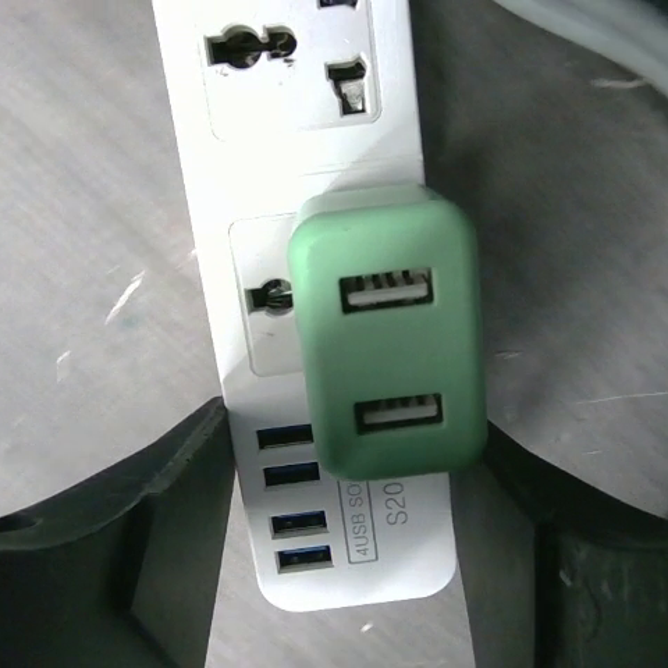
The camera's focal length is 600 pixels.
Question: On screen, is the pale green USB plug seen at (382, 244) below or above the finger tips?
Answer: above

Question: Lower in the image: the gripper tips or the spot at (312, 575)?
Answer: the spot at (312, 575)

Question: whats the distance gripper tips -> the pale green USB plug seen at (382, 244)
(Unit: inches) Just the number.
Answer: 3

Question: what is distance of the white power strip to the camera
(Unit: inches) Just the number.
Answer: 5

